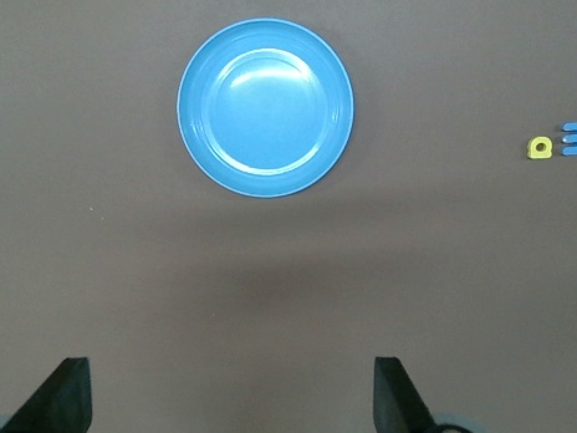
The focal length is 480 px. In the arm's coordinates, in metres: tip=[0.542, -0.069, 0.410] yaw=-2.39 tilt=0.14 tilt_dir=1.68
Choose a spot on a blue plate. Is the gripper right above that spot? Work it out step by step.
Blue plate: pixel (265, 107)
Spot straight below the gripper: (284, 169)
Gap right in the picture: about -0.021 m
Gap up in the picture: about 0.071 m
Picture right, in the arm's axes = (cos(yaw), sin(yaw)) = (cos(-2.39), sin(-2.39)) = (-0.731, -0.683)
Picture up, in the arm's axes = (-sin(yaw), cos(yaw)) = (0.683, -0.731)
Move = gap right * picture right + gap up * picture up = -0.021 * (-0.731, -0.683) + 0.071 * (0.683, -0.731) = (0.064, -0.038) m
New position = tip + move = (0.542, -0.069) + (0.064, -0.038) = (0.606, -0.107) m
Length of the move = sqrt(0.064^2 + (-0.038)^2) = 0.074 m
Lined up (within 0.02 m)? 0.074 >= 0.02, so no
